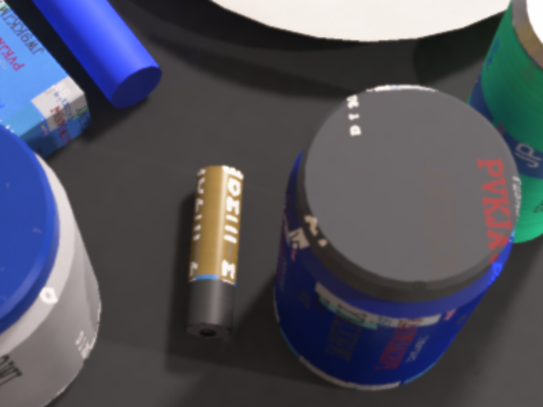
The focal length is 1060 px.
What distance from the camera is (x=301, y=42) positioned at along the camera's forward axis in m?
0.464

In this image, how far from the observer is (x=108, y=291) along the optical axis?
0.416 m

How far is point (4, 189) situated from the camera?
325mm

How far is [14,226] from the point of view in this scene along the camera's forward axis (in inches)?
12.62

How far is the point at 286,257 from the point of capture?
1.120 feet
